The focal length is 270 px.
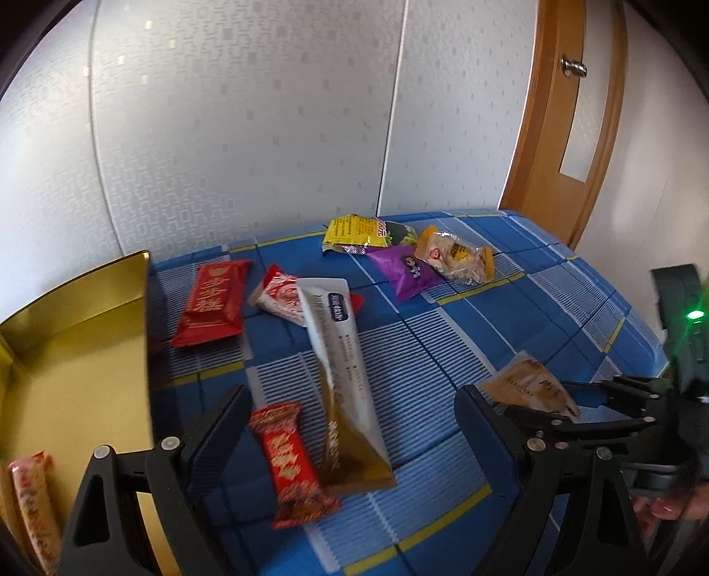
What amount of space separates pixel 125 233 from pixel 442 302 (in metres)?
0.39

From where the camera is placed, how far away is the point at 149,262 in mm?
186

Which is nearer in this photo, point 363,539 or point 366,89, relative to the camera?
point 363,539

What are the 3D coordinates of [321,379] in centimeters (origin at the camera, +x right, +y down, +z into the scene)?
(-2.1, 4.8, 17.7)

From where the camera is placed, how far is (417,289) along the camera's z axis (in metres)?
0.25

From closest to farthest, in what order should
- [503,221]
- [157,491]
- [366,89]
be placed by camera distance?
1. [157,491]
2. [366,89]
3. [503,221]

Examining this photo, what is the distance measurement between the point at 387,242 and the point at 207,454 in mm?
269

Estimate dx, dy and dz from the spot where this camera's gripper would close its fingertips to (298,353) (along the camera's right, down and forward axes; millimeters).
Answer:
(-42, 0, 71)

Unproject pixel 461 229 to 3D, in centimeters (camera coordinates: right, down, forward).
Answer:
(16.7, -12.1, 38.3)

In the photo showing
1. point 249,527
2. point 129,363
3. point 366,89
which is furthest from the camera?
point 366,89

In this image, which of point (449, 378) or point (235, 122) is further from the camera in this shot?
point (235, 122)

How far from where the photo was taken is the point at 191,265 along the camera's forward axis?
266 mm

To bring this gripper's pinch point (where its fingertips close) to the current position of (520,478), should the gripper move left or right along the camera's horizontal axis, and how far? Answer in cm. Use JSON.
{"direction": "right", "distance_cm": 4.7}

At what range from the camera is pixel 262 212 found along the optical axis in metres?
0.34

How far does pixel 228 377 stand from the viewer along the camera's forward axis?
0.586ft

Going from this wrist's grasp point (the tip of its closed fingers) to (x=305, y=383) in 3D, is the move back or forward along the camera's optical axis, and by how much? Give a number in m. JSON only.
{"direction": "forward", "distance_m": 0.053}

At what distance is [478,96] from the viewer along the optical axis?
34.2cm

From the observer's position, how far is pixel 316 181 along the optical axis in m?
0.35

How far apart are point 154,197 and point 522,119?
71.2 cm

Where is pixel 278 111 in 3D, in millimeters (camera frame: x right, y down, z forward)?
(-90, -237, 256)

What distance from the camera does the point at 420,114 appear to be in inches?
13.16

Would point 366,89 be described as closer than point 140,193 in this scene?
No

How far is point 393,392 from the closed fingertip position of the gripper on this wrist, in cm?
6.4

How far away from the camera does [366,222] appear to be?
11.73 inches

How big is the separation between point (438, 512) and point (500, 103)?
633 mm

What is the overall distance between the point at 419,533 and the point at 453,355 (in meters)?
0.14

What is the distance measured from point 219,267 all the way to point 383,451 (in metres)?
0.22
